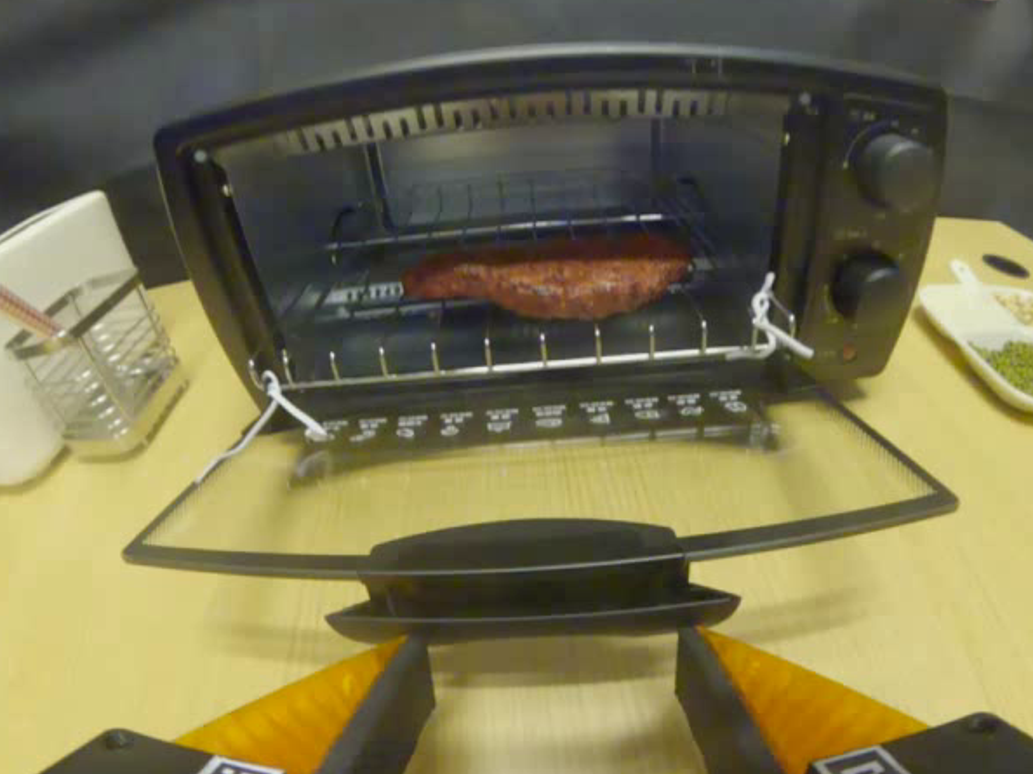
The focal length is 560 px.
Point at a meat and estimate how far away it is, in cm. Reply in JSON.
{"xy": [595, 277], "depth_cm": 34.0}
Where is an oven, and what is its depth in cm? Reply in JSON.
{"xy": [479, 442], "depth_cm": 28.3}
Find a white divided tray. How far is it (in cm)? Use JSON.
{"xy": [966, 312], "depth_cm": 32.9}
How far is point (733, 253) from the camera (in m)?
0.30
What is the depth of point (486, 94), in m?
0.18
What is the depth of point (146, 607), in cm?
20.9
